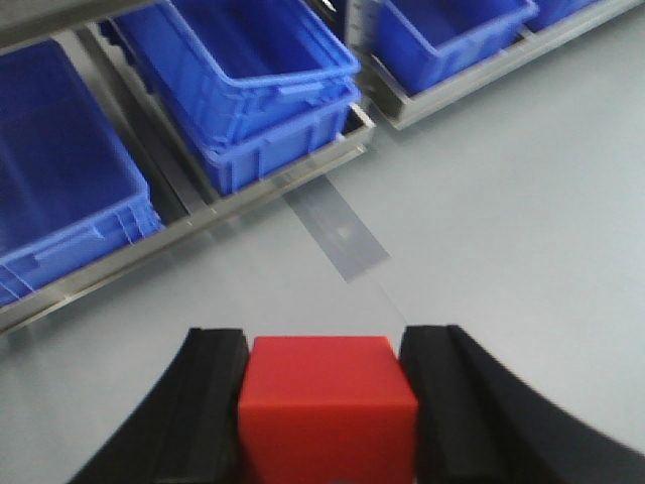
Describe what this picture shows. A dark gripper holds a red block above a smooth grey surface, with blue plastic bins and metal strips in the background.
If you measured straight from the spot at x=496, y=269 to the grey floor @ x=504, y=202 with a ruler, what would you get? 21.9 centimeters
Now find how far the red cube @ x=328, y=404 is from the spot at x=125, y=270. 102.1 centimeters
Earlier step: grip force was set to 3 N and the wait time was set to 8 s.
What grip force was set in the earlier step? 3 N
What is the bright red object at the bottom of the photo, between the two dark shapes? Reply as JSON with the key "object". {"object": "red block"}
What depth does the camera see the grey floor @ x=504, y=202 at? 134.2 centimeters
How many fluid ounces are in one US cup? 8 fluid ounces
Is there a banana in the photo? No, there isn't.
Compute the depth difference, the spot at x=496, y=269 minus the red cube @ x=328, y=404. 111.8 centimeters
